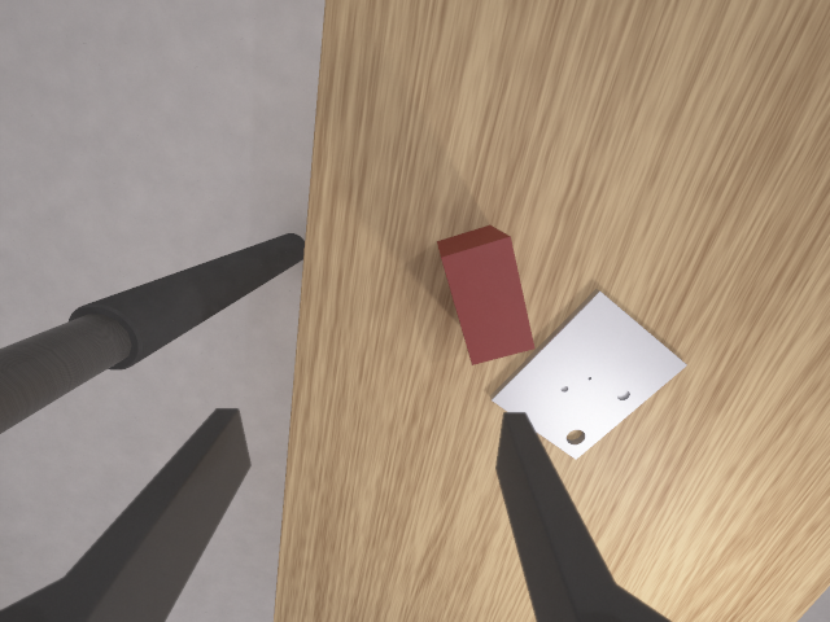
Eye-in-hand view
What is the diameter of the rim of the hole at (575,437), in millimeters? 26mm
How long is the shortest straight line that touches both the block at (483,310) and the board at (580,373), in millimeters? 57mm
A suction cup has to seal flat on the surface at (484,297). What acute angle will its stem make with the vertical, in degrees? 0 deg
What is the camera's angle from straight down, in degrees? 20 deg
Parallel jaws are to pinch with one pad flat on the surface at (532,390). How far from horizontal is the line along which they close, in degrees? 90 deg
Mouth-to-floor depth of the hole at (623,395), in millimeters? 4mm
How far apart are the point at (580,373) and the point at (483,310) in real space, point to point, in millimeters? 204mm
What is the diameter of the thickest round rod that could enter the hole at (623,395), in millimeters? 16mm
